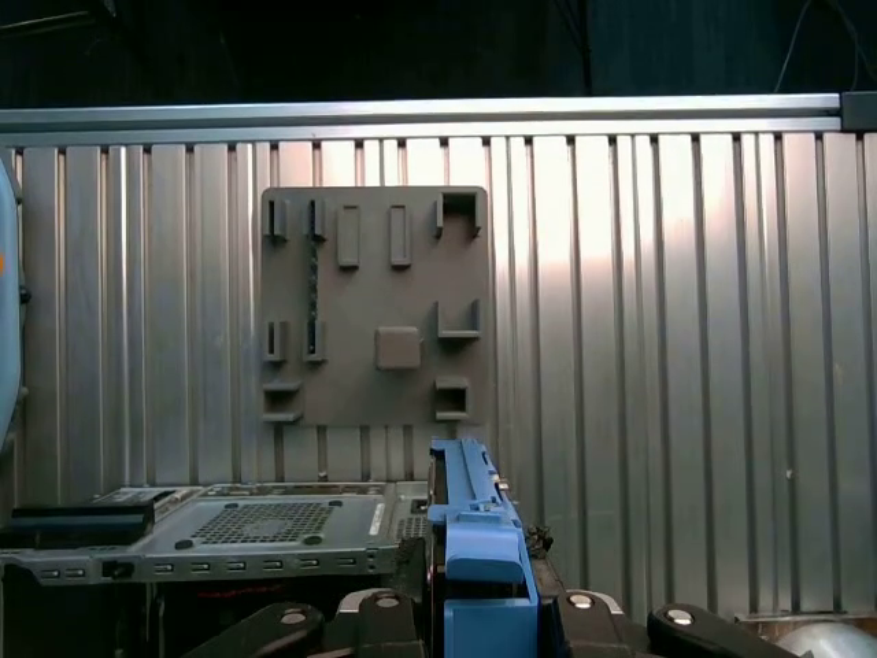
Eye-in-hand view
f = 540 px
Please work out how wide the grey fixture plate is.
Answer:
It measures about 21.0cm.
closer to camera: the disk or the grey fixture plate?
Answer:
Pretty sure it's the disk.
